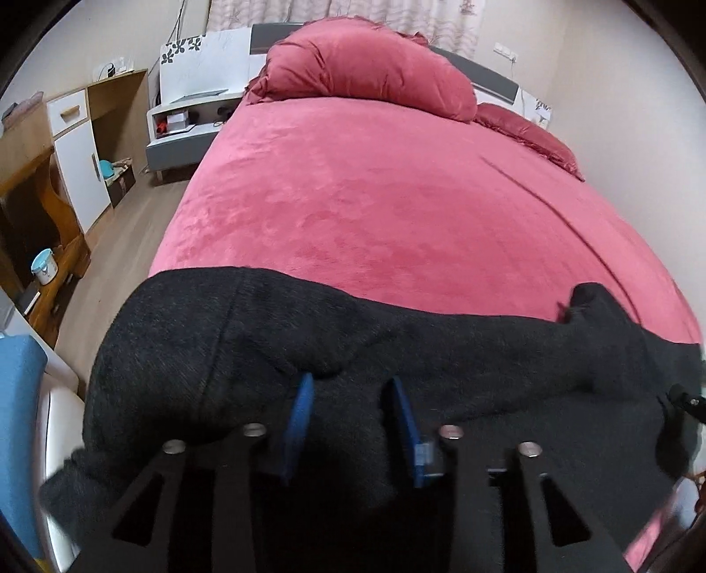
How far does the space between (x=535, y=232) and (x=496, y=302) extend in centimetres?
18.2

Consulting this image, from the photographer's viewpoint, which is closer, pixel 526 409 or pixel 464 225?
pixel 526 409

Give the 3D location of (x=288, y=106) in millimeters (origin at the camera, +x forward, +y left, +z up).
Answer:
(581, 169, 544)

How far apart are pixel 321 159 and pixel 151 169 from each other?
139.1cm

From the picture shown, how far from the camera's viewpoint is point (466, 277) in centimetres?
20.4

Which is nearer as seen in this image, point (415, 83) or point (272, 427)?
point (272, 427)

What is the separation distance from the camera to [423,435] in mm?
72

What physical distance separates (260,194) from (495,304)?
0.797 feet

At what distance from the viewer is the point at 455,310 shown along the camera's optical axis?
0.180 m

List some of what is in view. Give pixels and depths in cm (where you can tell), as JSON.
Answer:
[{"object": "white nightstand", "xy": [190, 119], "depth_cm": 106.2}, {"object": "large red pillow", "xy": [366, 79], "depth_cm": 66.9}, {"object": "blue chair", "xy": [18, 410]}, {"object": "red bed", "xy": [397, 199], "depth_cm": 26.9}, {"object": "dark grey knit pants", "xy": [397, 348], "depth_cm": 11.8}]

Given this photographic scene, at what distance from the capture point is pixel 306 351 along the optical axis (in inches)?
4.08

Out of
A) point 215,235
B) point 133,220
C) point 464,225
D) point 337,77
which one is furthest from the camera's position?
point 133,220

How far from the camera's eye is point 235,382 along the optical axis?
89mm

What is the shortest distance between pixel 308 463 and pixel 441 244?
0.668 ft

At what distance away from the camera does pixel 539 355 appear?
0.414 ft

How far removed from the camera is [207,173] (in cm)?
28.8

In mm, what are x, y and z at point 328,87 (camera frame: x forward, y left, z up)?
(670, 71, 707)

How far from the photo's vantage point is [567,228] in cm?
32.3
